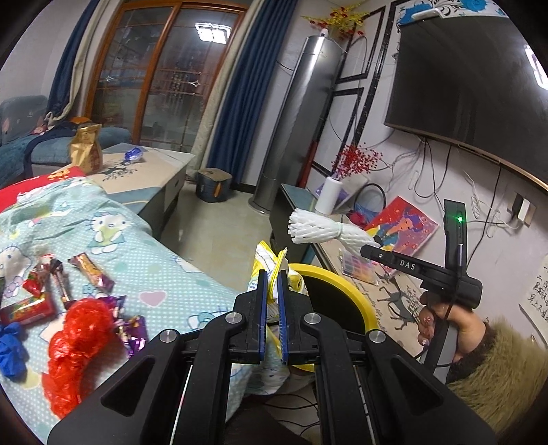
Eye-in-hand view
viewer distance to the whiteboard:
not in view
depth to the yellow bin:
18.0 in
